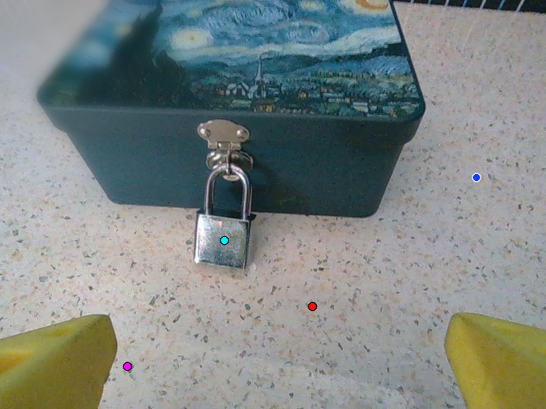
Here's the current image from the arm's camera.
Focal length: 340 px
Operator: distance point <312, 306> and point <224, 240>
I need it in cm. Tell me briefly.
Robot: It comes to 5.5 cm.
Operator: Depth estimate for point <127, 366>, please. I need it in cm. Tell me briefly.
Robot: Looks like 14.9 cm.
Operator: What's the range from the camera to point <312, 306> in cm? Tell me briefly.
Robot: Around 16.5 cm.
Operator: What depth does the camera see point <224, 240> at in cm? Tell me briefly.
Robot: 16.5 cm from the camera.
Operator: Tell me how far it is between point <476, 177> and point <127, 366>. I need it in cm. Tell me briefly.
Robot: Somewhere around 22.7 cm.
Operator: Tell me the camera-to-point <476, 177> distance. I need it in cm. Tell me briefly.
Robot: About 21.5 cm from the camera.
